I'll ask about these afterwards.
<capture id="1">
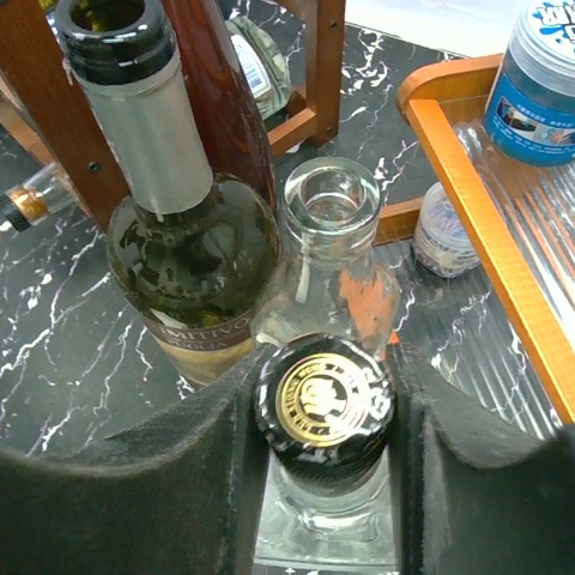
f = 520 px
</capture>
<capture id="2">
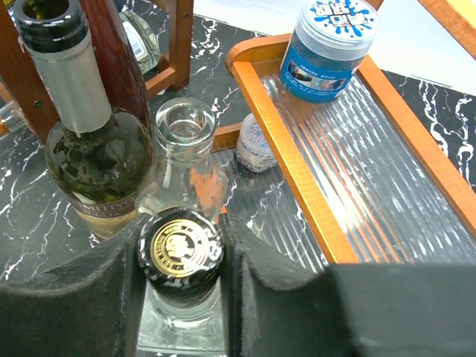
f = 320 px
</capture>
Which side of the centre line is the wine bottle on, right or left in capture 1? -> left
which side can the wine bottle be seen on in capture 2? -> left
